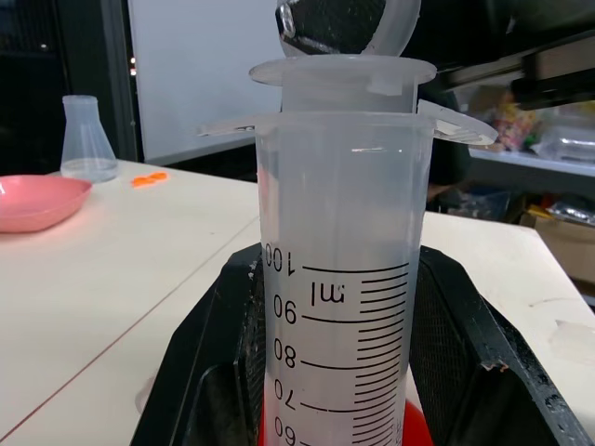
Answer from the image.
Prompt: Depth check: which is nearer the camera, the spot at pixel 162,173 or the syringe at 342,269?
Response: syringe at 342,269

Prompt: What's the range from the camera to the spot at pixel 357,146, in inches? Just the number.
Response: 2.8

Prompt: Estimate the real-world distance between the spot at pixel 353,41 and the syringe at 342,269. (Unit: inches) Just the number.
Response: 1.9

